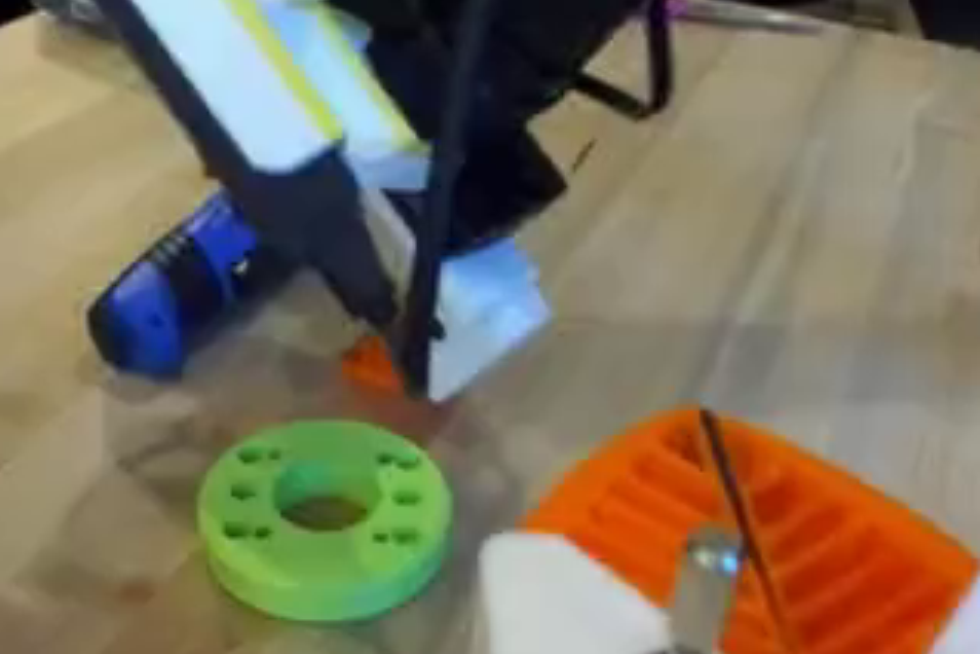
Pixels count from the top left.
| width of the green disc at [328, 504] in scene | 85 millimetres |
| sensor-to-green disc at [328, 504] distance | 413 millimetres |
